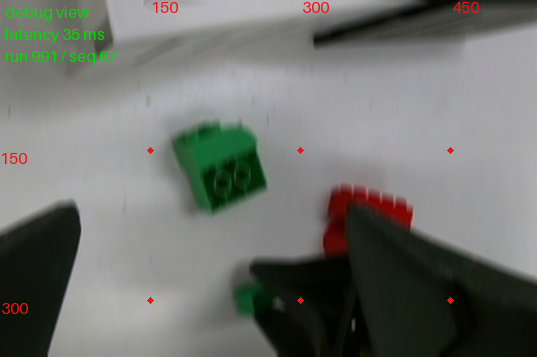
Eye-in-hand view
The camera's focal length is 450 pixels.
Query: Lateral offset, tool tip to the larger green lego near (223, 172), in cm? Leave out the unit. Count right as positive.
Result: 0.4
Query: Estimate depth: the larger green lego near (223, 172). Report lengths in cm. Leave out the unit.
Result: 31.1
